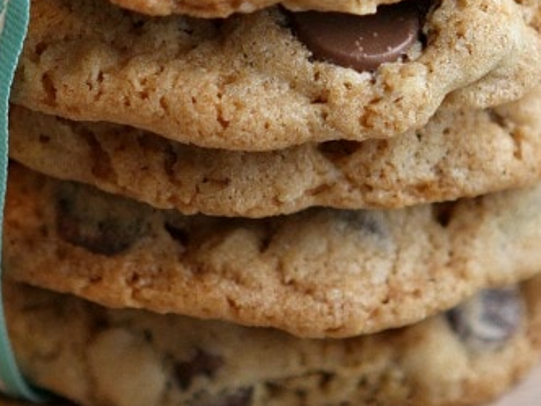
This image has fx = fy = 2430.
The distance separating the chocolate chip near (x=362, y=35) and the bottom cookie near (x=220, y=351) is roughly 43 mm.
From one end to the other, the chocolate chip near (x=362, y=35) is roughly 12 mm.
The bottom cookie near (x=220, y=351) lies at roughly 259 mm from the camera.
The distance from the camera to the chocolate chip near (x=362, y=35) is 233 mm.
